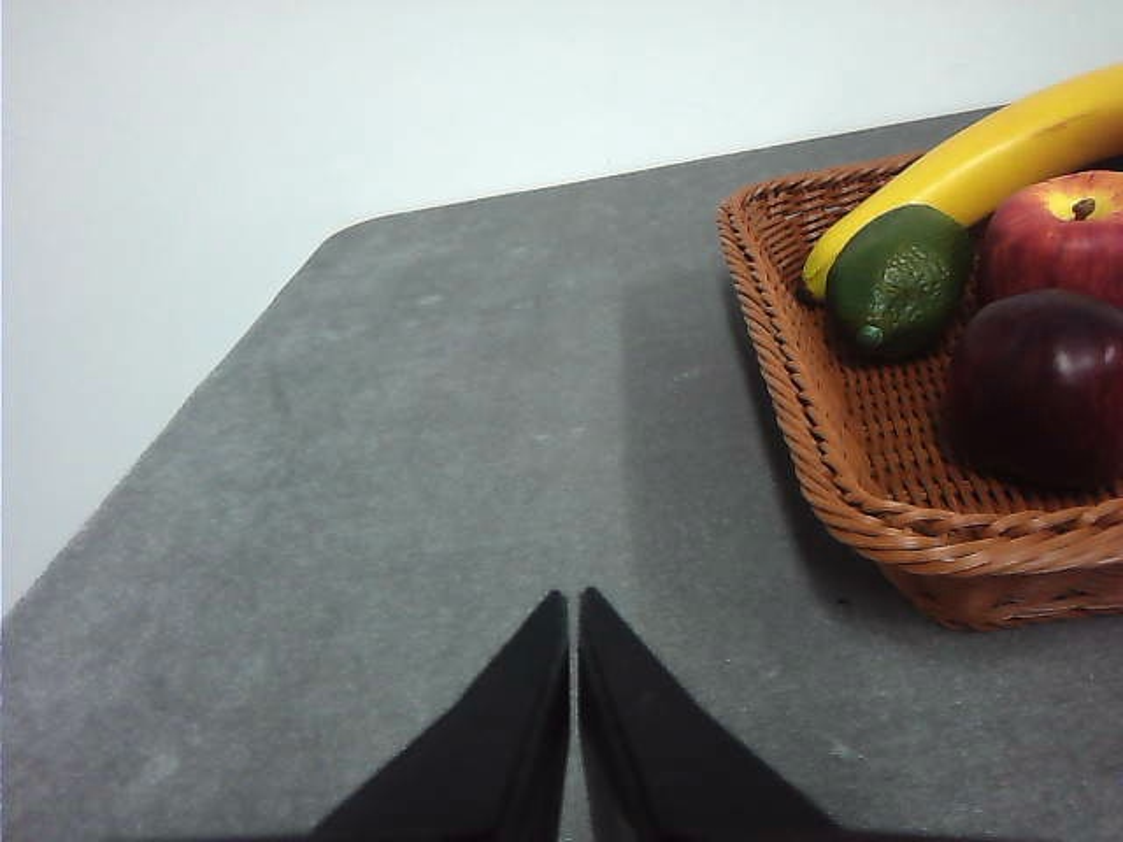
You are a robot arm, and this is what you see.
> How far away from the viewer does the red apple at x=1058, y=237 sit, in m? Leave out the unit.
0.293
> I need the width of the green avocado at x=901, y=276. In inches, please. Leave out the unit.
2.0
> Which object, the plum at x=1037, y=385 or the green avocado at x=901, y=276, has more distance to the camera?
green avocado
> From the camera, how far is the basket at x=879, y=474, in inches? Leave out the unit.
11.7
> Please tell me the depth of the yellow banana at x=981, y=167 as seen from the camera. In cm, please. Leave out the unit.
37.0
